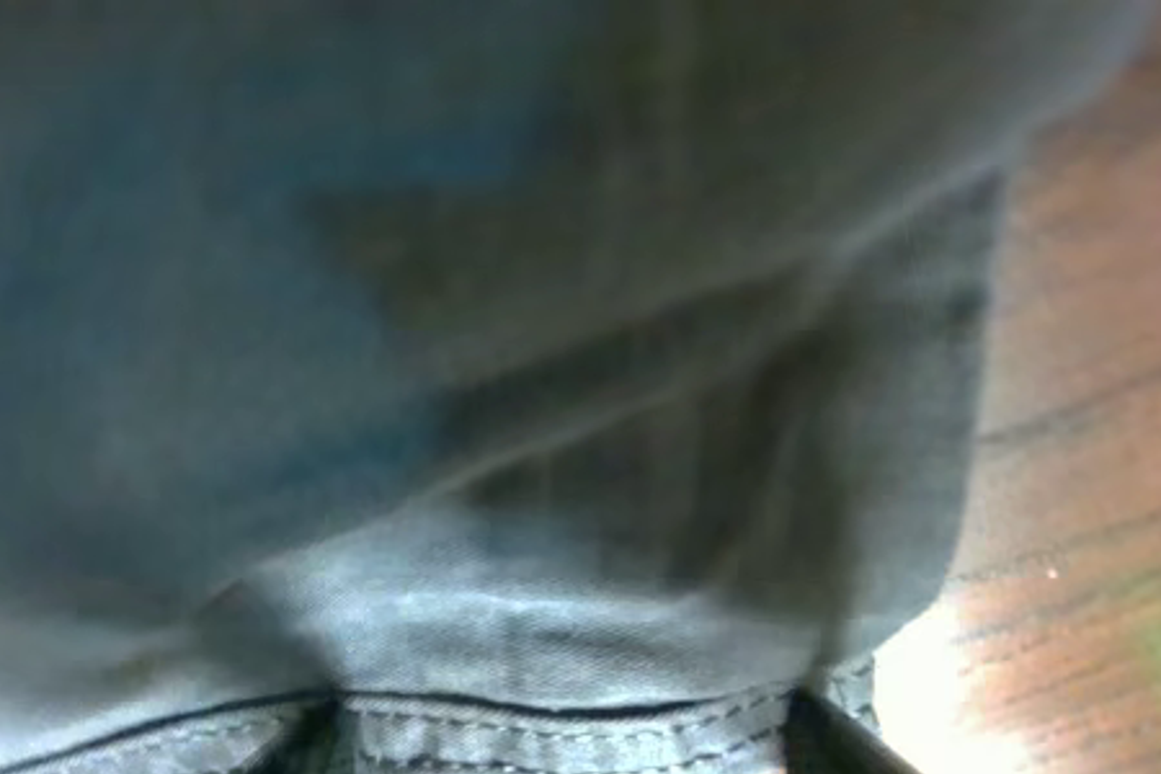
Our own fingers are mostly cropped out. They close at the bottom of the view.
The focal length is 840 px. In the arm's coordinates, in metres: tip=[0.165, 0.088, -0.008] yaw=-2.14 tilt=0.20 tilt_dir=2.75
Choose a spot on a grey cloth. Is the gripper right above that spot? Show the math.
Grey cloth: pixel (362, 349)
Where the gripper would land: (562, 721)
Offset right in the image ≈ -0.017 m
Offset up in the image ≈ 0.050 m
Image right, in the arm's axes = (cos(yaw), sin(yaw)) = (cos(-2.14), sin(-2.14)) = (-0.539, -0.842)
Image up, in the arm's axes = (-sin(yaw), cos(yaw)) = (0.842, -0.539)
Move = offset right × image right + offset up × image up = -0.017 × (-0.539, -0.842) + 0.050 × (0.842, -0.539) = (0.051, -0.013) m
Target = tip + move = (0.165, 0.088) + (0.051, -0.013) = (0.216, 0.075) m
Distance to move = √(0.051² + (-0.013)²) = 0.053 m
Lined up (within 0.02 m)? 0.053 ≥ 0.02, so no
